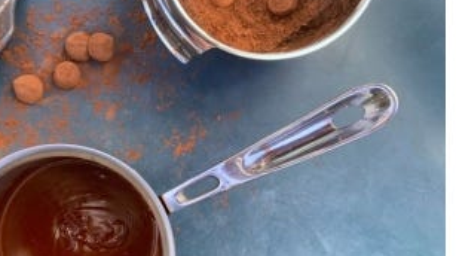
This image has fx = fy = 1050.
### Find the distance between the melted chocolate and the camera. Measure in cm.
72.9 centimetres

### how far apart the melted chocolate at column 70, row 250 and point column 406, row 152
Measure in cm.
27.3 centimetres

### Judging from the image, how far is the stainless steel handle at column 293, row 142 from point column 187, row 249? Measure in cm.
13.2 centimetres

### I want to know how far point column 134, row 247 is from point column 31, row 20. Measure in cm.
20.2 centimetres

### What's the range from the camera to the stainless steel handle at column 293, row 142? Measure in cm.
72.5 centimetres

